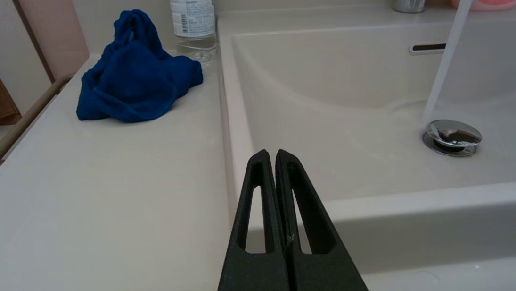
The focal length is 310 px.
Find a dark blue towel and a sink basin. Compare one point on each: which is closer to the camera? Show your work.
Dark blue towel: pixel (135, 83), depth ≈ 34.6 cm
Sink basin: pixel (327, 83), depth ≈ 45.4 cm
Comparison: 34.6 < 45.4
Closer: dark blue towel
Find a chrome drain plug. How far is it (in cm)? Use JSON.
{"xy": [451, 137], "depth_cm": 41.2}
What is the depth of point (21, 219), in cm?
24.2
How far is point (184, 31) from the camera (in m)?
0.459
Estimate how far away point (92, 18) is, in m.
0.481
